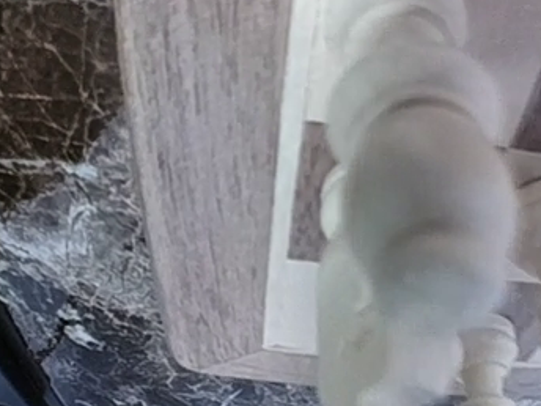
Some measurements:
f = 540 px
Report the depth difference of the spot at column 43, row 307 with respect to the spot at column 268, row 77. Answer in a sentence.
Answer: The front-to-back separation from the spot at column 268, row 77 back to the spot at column 43, row 307 is 9.8cm.
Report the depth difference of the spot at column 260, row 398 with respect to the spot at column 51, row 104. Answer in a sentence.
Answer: The front-to-back separation from the spot at column 51, row 104 back to the spot at column 260, row 398 is 9.2cm.
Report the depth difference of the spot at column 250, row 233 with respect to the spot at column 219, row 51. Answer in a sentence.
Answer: The front-to-back separation from the spot at column 219, row 51 back to the spot at column 250, row 233 is 2.4cm.
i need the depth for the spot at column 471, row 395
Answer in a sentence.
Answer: Seen from the camera, the spot at column 471, row 395 lies at a depth of 9.6cm.
